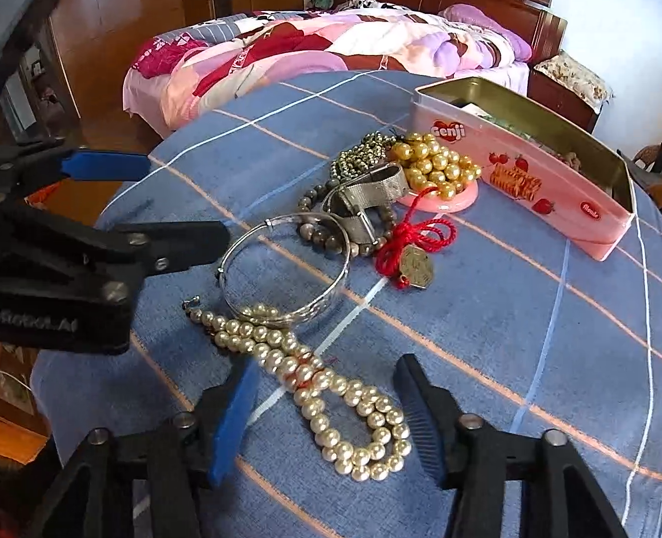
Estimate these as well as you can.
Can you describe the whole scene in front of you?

Several pieces of jewellery, including strings of beads, a silver-coloured bangle and a charm on a red cord, lie on a blue cloth with a striped check pattern beside an open pink tin. Black gripper parts with blue pads reach in from the left and the bottom. Behind the table is a bed with colourful pink, red and white bedding.

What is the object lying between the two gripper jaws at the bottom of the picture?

A pearl-like bead necklace

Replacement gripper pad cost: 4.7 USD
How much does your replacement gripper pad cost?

The replacement gripper pad costs 4.7 USD.

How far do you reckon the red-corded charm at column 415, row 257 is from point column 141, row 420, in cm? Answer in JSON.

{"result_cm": 14.8}

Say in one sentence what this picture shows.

Black robot grippers are positioned around assorted jewellery and an open pink tin on a blue checked cloth, with a bed in the background.

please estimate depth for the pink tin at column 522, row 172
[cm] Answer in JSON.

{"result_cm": 18.1}

